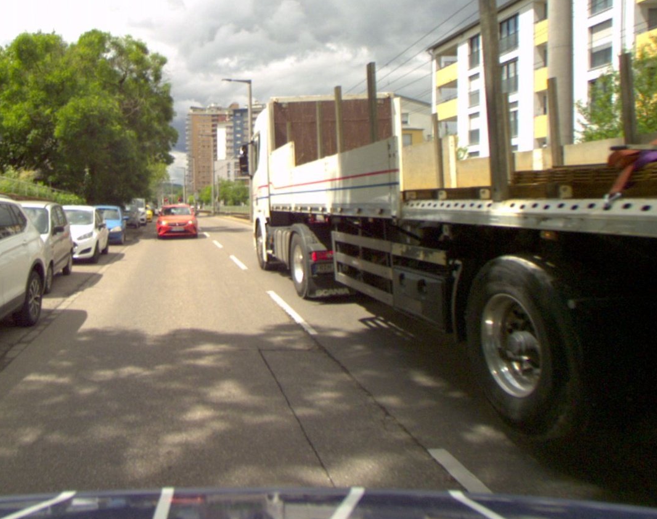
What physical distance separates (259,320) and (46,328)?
3.02m

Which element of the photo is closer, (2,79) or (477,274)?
(477,274)

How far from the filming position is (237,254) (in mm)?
17777

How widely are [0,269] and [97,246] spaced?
8320 millimetres

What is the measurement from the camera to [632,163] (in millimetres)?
6215

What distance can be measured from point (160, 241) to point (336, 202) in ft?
56.0

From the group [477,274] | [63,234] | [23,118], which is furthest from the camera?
[23,118]

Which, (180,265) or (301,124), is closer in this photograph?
(301,124)

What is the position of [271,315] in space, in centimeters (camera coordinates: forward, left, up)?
(870, 94, -85)

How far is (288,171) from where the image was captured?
29.6ft

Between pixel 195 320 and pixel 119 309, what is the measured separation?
1.31 metres

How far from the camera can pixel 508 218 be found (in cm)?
452

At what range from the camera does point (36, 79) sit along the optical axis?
83.8ft

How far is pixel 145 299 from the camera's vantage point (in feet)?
30.3

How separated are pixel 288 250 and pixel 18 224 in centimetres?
468

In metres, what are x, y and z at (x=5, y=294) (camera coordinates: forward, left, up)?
(5.34, 3.41, -0.41)

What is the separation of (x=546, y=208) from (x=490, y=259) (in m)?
3.60

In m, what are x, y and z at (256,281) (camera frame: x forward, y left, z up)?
(11.92, 1.60, -0.49)

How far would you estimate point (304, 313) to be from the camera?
27.8 ft

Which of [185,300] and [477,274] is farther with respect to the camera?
[185,300]

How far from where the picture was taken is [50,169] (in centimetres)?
3497

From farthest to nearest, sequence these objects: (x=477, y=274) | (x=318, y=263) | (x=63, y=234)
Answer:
1. (x=63, y=234)
2. (x=318, y=263)
3. (x=477, y=274)

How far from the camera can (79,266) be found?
44.0 feet
